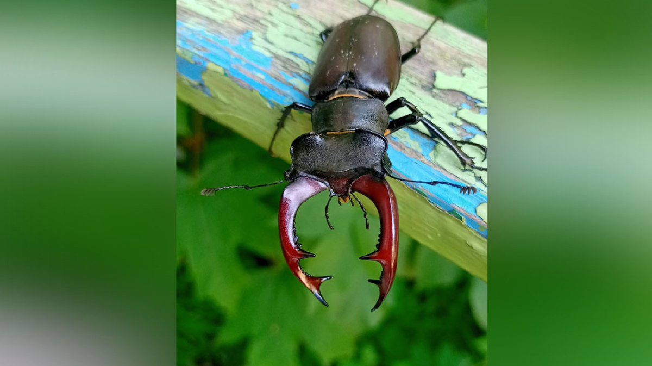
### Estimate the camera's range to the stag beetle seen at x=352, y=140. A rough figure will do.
4 in

